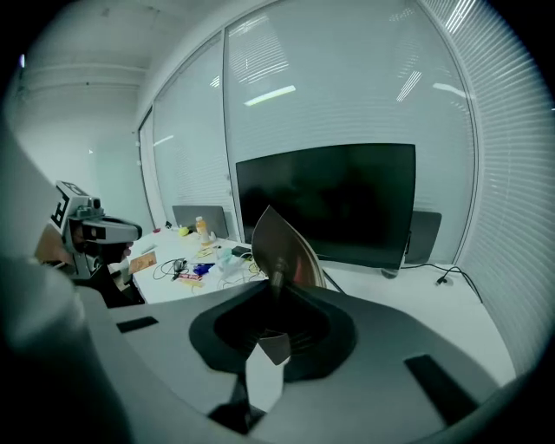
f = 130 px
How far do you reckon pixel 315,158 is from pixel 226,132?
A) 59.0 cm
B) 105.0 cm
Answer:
A
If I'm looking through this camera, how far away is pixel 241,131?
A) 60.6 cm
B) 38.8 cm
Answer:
A
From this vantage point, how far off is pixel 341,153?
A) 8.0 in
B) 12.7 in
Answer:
B
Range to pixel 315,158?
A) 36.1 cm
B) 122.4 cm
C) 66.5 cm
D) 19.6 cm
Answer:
A
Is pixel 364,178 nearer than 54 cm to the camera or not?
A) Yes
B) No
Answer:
A
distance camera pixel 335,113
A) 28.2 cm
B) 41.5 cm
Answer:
B
